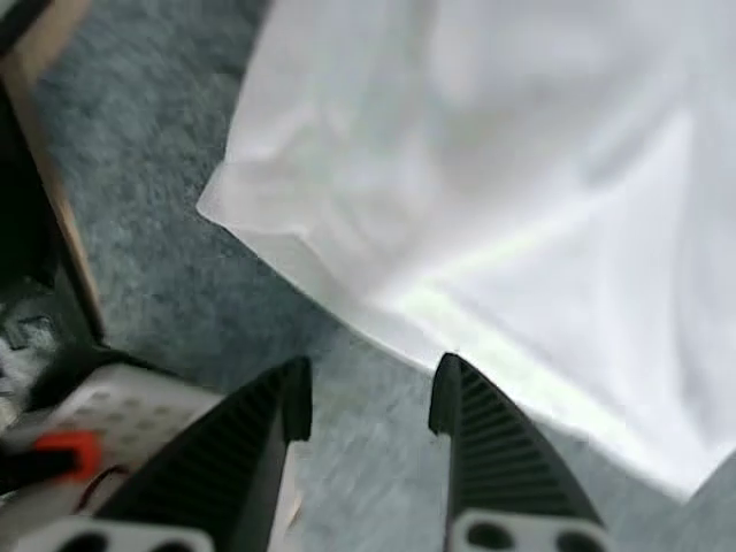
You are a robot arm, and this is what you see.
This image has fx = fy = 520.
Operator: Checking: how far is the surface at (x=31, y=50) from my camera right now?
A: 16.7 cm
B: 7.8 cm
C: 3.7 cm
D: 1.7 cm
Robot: A: 16.7 cm
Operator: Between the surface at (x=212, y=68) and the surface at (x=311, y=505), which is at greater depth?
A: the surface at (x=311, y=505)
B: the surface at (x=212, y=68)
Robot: A: the surface at (x=311, y=505)
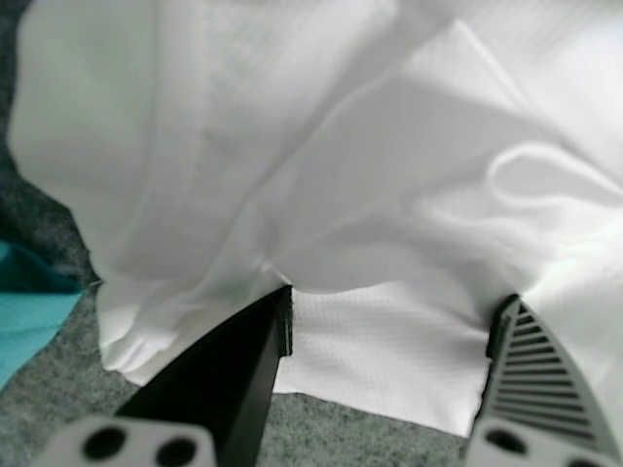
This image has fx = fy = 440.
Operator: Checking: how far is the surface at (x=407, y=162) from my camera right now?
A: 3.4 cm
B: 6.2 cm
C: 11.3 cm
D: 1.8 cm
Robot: C: 11.3 cm
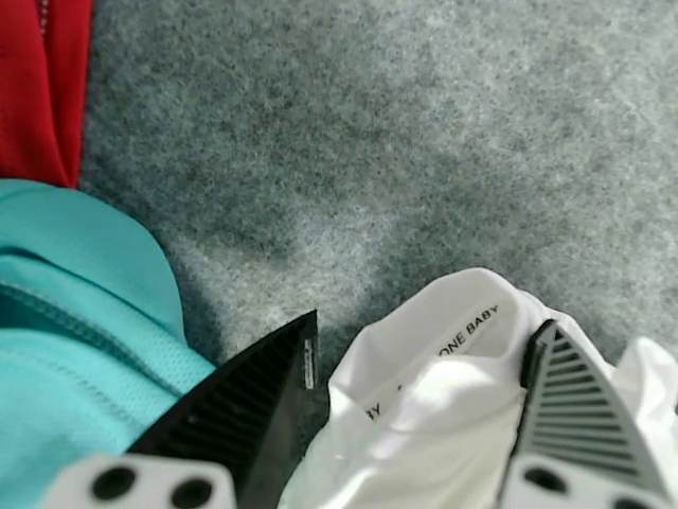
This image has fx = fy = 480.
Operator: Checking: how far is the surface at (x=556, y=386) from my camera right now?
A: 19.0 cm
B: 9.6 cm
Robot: B: 9.6 cm
